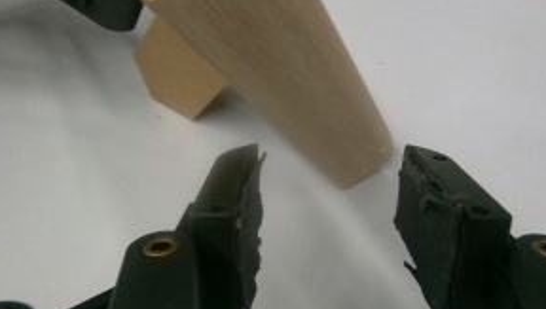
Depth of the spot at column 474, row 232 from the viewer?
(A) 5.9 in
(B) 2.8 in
B
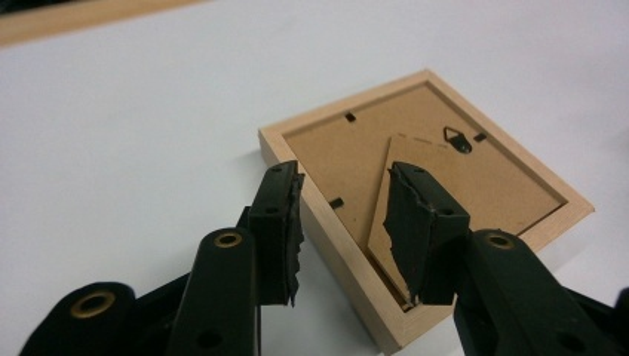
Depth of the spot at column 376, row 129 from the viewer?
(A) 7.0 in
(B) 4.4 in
A
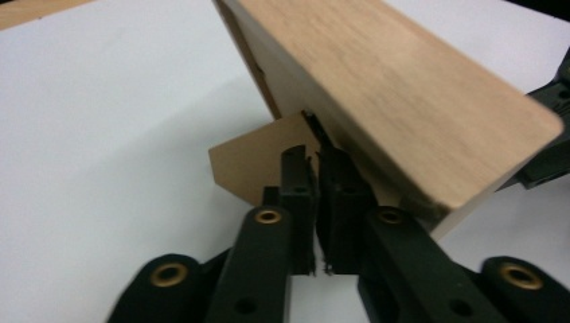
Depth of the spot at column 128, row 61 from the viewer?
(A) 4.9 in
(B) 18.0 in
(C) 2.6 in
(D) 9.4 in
D
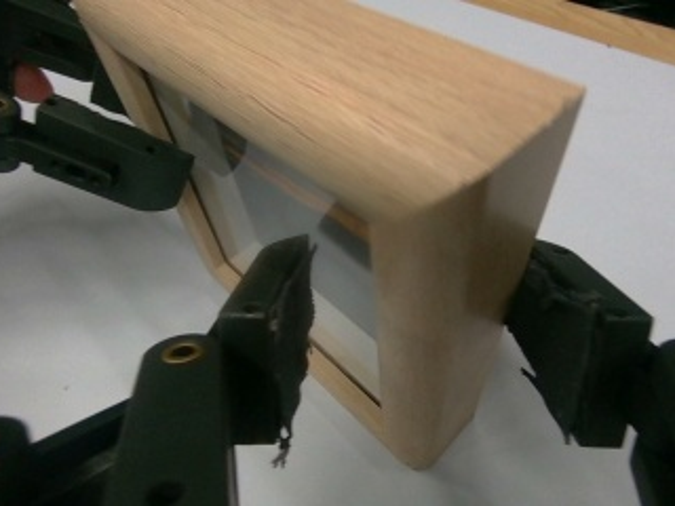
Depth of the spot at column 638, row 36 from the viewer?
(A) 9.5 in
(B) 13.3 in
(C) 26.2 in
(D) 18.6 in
B
